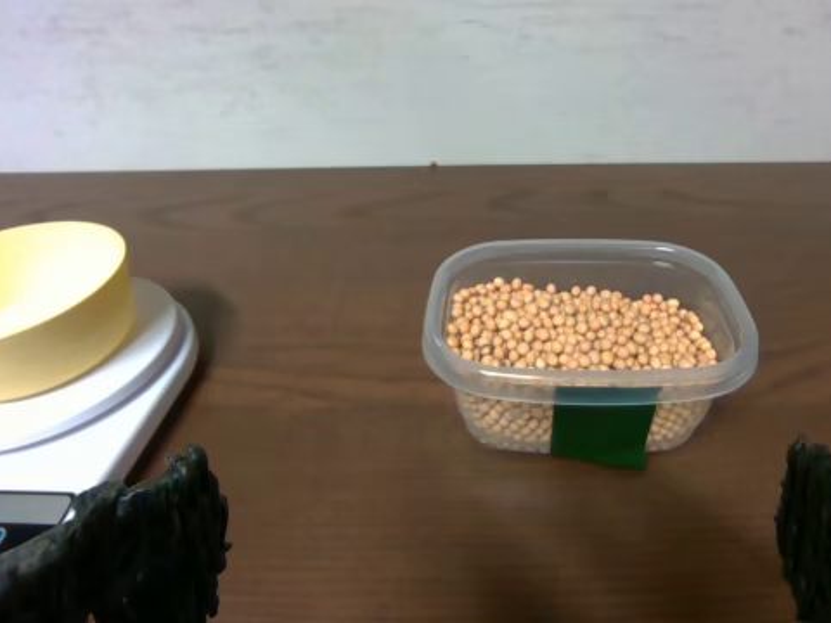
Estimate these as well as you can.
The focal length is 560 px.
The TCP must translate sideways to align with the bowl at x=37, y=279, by 270 mm to the left.
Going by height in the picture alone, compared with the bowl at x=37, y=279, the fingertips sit lower.
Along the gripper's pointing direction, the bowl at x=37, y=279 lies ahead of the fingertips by 233 mm.
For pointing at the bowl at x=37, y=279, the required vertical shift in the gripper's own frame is down.
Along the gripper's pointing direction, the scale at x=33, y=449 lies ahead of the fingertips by 153 mm.
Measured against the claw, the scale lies left.
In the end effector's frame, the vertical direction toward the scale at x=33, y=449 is down.
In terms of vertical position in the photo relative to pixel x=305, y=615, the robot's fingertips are further up.
